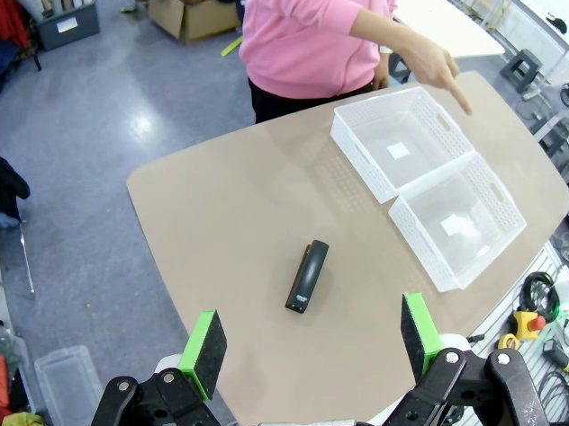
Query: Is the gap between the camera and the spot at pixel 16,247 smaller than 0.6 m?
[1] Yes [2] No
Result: [2]
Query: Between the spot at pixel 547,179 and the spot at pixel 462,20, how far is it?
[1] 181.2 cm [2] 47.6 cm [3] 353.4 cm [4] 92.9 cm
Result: [4]
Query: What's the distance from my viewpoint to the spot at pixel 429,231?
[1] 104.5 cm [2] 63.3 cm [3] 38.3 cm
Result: [2]
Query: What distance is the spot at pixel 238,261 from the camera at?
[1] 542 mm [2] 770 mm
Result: [1]
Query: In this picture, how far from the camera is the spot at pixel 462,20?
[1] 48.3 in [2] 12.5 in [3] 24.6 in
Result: [1]
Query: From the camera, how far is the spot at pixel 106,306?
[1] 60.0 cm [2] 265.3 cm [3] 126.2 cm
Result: [3]
